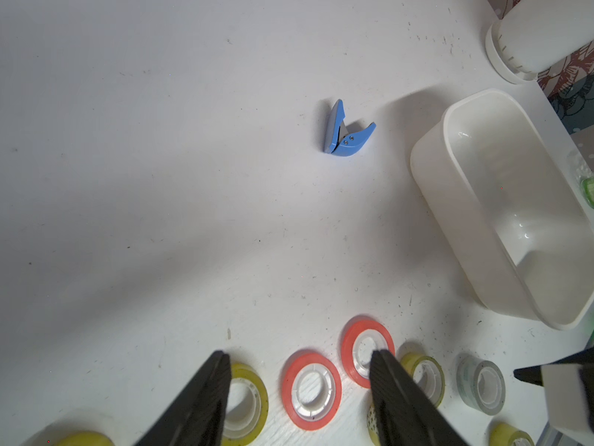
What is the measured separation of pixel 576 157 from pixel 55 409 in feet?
2.516

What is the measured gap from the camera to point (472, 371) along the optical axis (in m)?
0.263

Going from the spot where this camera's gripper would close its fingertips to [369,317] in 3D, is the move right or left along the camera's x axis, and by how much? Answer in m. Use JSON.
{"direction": "right", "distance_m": 0.070}

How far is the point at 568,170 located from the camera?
43.1cm

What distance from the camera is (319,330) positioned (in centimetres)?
23.2

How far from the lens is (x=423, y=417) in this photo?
6.4 centimetres

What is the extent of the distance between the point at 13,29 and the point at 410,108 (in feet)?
1.353

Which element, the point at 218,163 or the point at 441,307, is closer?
the point at 218,163

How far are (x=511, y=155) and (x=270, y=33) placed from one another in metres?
0.345

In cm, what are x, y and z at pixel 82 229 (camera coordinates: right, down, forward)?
(-16.3, 0.4, 19.3)

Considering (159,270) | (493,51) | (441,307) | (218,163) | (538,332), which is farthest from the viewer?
(493,51)

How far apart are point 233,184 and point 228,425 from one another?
0.593ft

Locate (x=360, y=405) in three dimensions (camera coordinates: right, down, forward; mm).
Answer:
(58, 155, 229)

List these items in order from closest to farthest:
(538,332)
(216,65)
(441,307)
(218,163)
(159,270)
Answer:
1. (159,270)
2. (218,163)
3. (216,65)
4. (441,307)
5. (538,332)

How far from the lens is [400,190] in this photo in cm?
30.0

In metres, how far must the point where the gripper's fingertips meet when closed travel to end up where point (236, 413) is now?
0.144

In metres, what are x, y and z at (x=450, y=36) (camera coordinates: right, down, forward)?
(0.258, -0.293, 0.409)

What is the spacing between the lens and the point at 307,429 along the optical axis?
0.205 m

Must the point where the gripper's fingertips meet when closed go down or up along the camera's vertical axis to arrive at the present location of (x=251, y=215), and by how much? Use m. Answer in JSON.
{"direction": "up", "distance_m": 0.055}

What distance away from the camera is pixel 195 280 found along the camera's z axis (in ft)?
0.687

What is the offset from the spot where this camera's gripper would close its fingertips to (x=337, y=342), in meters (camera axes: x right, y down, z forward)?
(0.036, 0.055, 0.139)

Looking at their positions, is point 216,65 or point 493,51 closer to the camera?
point 216,65

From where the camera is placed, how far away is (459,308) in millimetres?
289

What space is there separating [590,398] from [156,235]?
0.279m

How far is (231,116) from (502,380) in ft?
1.267

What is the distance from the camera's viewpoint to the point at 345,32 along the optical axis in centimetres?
33.1

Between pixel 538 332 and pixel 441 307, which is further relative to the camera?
pixel 538 332
